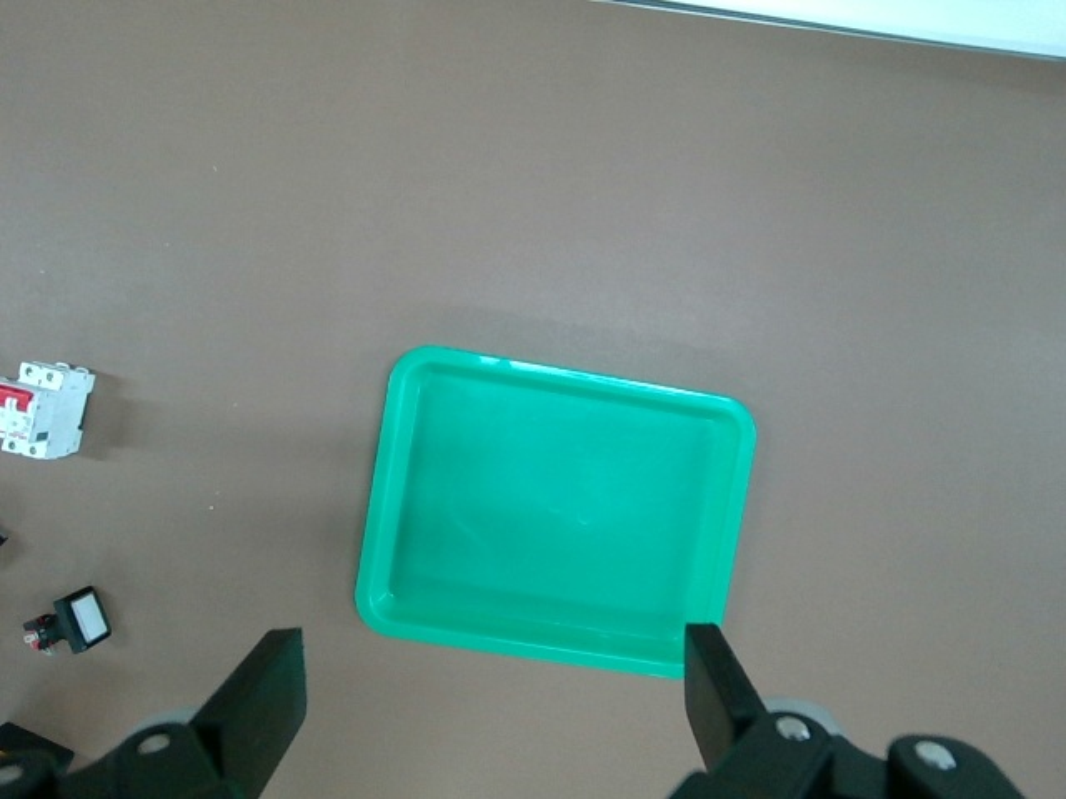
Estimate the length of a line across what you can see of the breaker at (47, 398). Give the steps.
Actual size ≈ 8.1 cm
Edge pixels: (47, 363), (47, 458)
Apparent size = 458 - 363 = 95 px
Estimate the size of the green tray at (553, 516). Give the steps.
Actual size ≈ 33.2 cm
Edge pixels: (373, 484), (735, 545)
Apparent size = sqrt((735 - 373)^2 + (545 - 484)^2) = 367 px
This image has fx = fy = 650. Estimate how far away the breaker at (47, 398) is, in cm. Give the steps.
Depth = focal length * actual size / apparent size = 650 * 8.1 / 95 = 55.4 cm
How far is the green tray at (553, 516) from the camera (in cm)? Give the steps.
Depth = focal length * actual size / apparent size = 650 * 33.2 / 367 = 58.8 cm
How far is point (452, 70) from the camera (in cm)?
58.3
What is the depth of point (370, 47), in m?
0.58
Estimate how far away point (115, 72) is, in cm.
57.2
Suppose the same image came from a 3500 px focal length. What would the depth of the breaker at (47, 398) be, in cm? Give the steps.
Depth = focal length * actual size / apparent size = 3500 * 8.1 / 95 = 298.4 cm
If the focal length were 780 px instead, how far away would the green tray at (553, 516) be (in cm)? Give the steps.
Depth = focal length * actual size / apparent size = 780 * 33.2 / 367 = 70.6 cm
